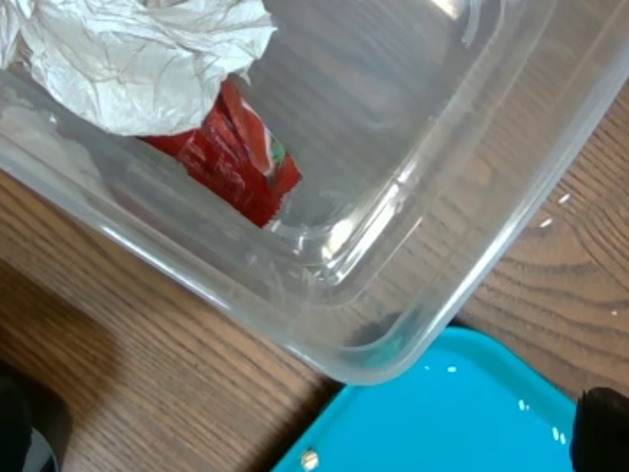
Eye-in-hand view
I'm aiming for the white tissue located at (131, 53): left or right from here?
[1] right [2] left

2

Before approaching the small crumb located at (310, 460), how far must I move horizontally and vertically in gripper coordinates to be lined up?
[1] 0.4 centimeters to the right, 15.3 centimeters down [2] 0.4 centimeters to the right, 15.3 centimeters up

1

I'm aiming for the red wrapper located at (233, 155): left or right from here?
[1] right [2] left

2

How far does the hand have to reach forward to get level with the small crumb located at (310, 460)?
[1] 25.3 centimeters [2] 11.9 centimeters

2

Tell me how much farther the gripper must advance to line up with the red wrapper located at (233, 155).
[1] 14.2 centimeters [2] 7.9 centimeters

1

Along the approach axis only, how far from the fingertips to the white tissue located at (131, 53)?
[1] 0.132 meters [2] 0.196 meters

1

